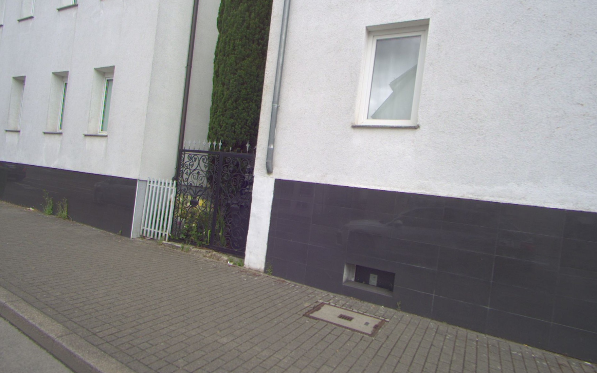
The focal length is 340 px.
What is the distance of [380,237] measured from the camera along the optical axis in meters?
4.51

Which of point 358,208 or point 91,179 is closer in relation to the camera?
point 358,208

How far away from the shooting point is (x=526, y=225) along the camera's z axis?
3.75 meters

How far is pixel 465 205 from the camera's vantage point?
4060 mm

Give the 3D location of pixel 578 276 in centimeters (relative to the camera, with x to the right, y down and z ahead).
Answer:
(296, 91, 351)

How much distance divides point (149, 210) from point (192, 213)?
1146 millimetres

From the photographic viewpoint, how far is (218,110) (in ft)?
21.1

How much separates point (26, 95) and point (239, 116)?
22.7 ft

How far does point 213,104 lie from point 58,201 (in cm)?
464

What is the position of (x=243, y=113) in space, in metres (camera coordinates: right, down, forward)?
(-1.03, -1.33, 6.39)

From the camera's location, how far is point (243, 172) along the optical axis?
6.64 metres

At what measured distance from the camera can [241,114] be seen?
6323 mm

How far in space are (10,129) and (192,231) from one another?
23.5ft

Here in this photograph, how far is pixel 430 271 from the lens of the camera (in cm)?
416

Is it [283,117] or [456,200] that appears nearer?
[456,200]

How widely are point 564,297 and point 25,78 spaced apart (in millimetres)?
12530

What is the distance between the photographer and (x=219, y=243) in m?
6.36

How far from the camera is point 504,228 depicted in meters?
3.84

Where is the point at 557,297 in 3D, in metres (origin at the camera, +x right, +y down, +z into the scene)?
(2.80, 1.16, 3.59)

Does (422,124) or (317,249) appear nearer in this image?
(422,124)

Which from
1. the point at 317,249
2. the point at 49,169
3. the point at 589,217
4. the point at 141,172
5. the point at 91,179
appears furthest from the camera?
the point at 49,169

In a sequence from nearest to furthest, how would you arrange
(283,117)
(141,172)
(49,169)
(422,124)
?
(422,124) < (283,117) < (141,172) < (49,169)

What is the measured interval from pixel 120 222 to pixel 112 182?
880 millimetres
